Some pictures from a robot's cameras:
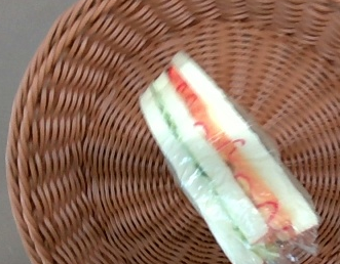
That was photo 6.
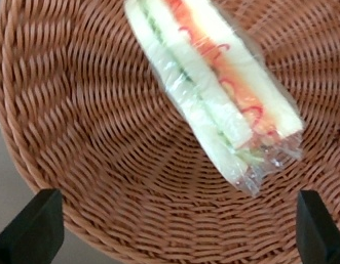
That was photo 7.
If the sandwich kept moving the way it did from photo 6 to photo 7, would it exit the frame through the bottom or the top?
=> The top.
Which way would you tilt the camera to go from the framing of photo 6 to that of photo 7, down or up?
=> Down.
